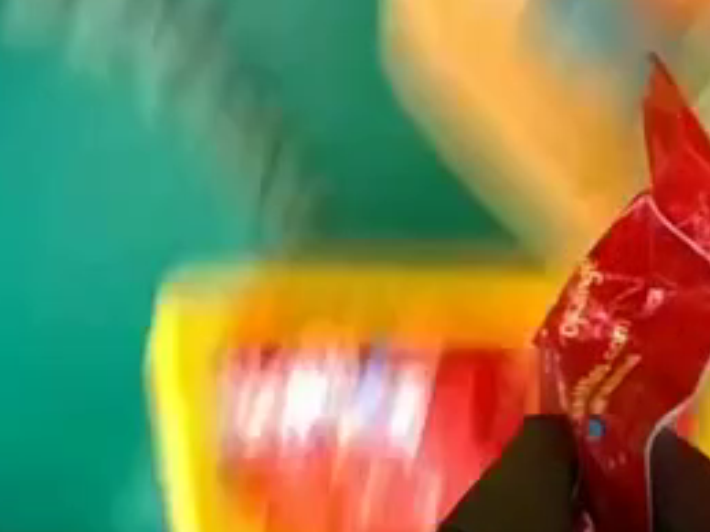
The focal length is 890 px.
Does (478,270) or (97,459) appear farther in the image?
(97,459)

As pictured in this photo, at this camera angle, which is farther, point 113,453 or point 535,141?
point 113,453

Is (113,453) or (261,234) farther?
(113,453)

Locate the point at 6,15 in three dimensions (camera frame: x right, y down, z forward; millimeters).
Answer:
(-84, -61, 232)

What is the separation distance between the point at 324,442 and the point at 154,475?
0.089 m

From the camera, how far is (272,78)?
0.233 metres

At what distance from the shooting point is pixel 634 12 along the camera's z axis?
20.3cm

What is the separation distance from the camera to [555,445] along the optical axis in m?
0.091

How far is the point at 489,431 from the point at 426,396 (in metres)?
0.017

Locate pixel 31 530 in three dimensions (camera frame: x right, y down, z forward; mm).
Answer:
(-101, 84, 291)

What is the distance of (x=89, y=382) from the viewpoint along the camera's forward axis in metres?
0.270

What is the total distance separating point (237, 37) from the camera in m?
0.229

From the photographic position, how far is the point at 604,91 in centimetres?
20.9

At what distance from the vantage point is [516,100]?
0.677 ft

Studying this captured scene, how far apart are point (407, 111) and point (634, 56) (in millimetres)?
60

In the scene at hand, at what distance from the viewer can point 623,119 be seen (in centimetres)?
20.9

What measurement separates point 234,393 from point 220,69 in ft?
0.268

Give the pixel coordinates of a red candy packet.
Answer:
[637,335]
